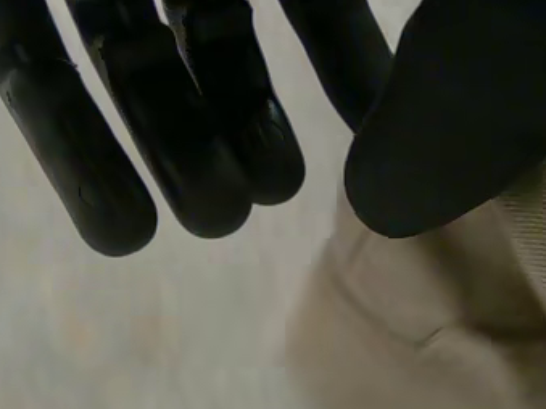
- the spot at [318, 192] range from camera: 58 cm
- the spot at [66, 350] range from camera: 54 cm
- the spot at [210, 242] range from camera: 57 cm
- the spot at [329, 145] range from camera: 60 cm
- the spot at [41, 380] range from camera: 53 cm
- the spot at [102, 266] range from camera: 56 cm
